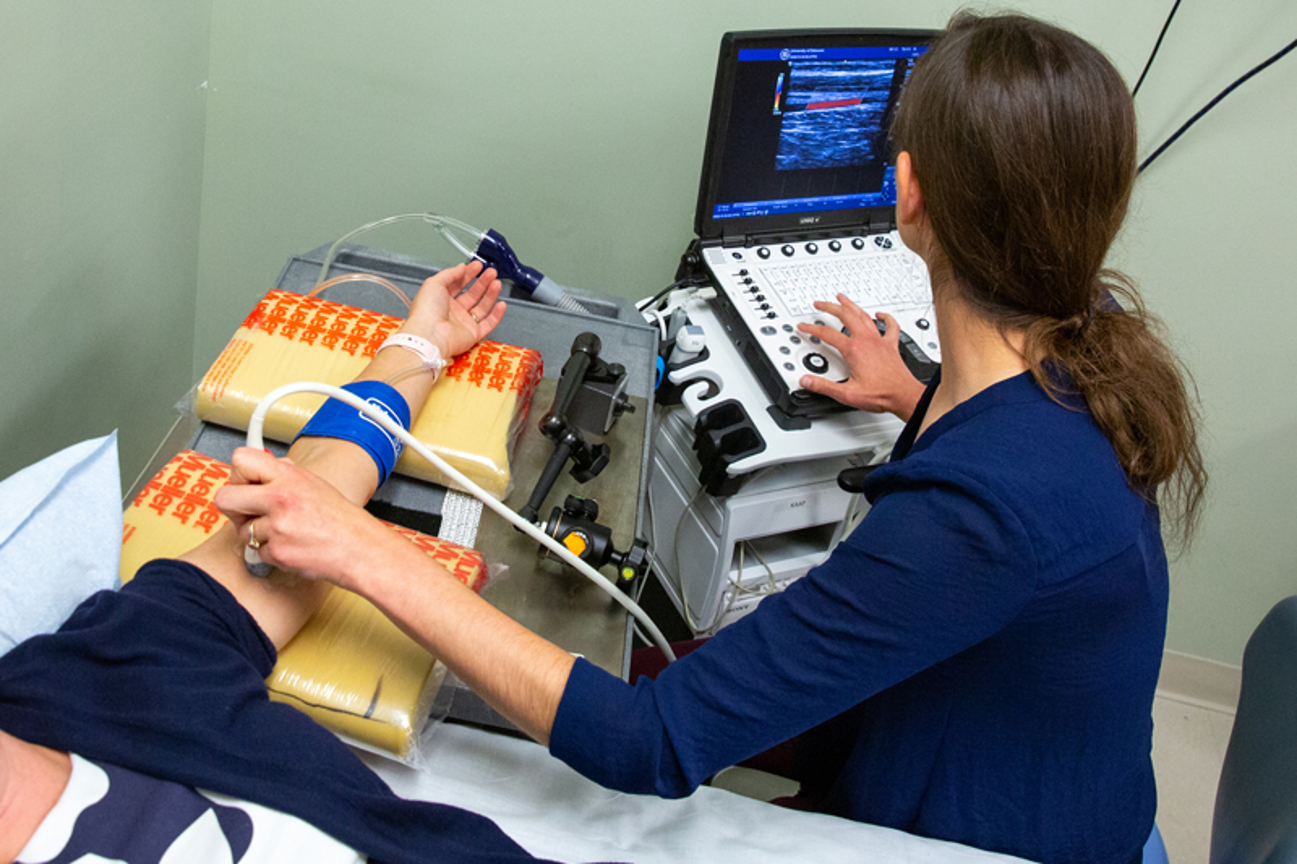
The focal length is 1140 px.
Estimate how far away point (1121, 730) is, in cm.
114.1
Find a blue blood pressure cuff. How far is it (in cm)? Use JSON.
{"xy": [362, 423], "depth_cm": 119.2}
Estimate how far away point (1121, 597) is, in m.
1.04
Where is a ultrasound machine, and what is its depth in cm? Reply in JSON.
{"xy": [767, 287], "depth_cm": 162.5}
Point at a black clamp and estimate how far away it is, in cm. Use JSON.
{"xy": [568, 428], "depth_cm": 126.4}
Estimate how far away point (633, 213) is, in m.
1.98
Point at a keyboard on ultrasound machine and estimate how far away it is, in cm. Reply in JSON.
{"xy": [793, 295], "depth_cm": 161.9}
